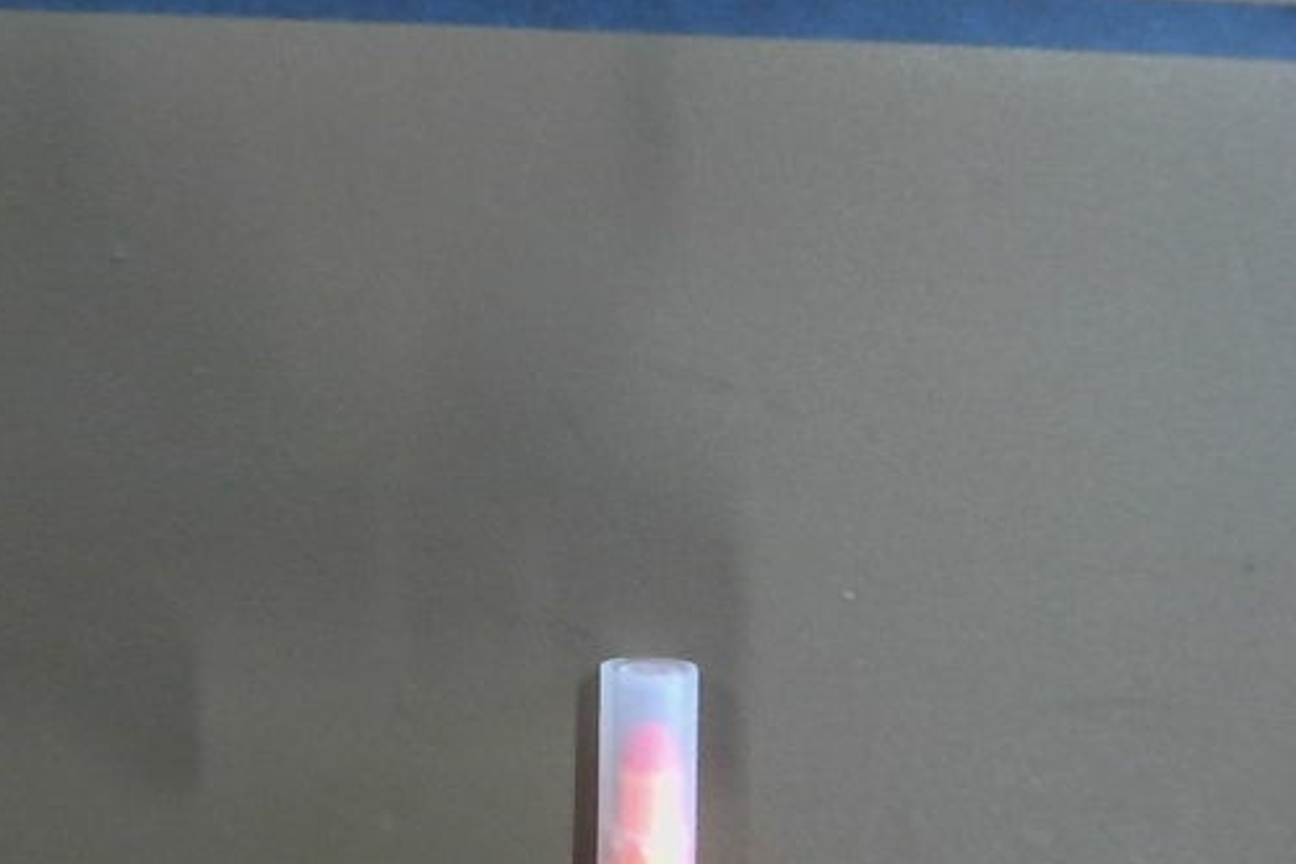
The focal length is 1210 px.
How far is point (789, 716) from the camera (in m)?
0.20
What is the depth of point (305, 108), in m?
0.21
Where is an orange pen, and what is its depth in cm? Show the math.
Position in the image: (651, 696)
Edge pixels: (600, 816), (694, 817)
Size in the image = sqrt((694 - 600)^2 + (817 - 816)^2) = 94 px
Real size: about 1.5 cm
Distance from the camera = focal length * real size / size in the image = 1210 * 1.5 / 94 = 19.3 cm
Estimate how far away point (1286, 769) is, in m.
0.20
